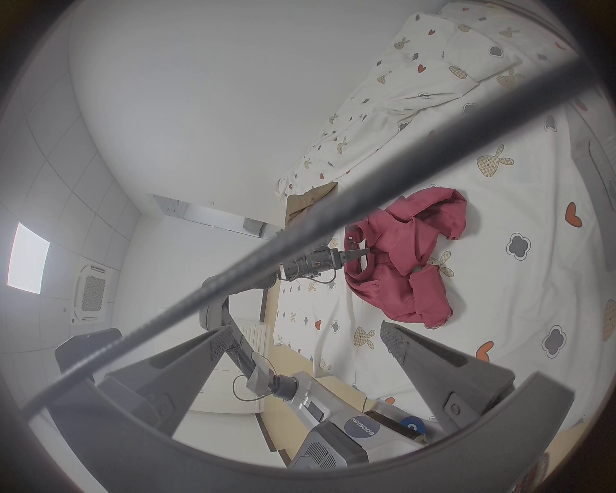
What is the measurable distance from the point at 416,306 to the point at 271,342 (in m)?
2.725

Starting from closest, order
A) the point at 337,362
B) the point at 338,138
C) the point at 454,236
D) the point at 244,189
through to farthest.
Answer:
the point at 454,236 < the point at 337,362 < the point at 338,138 < the point at 244,189

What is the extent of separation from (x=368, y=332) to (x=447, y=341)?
228 mm

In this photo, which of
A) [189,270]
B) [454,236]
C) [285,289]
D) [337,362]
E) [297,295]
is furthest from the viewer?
[189,270]

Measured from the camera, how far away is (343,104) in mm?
816

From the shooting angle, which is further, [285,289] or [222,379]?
[222,379]

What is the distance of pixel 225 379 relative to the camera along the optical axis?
2018 mm

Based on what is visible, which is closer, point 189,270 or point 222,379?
point 222,379

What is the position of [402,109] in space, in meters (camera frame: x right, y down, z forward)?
(0.311, -0.449, 0.401)

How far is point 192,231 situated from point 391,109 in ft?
11.527

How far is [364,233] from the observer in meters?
0.461

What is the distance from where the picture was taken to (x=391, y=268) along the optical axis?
1.270 feet

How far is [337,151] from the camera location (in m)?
0.744

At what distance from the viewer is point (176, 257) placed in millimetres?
2557

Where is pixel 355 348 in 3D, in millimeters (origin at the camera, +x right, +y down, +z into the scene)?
(149, 316, 459)

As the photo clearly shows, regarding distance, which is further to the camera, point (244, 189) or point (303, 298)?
point (244, 189)

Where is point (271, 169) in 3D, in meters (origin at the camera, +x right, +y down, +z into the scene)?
(-0.345, -0.737, 1.495)

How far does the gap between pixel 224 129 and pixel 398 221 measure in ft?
4.646

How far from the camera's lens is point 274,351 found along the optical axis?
2.209 m

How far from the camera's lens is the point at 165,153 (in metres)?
1.206

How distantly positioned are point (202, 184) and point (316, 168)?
1.510 meters

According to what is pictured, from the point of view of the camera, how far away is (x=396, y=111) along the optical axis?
423 millimetres

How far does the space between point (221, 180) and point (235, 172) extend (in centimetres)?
23.4
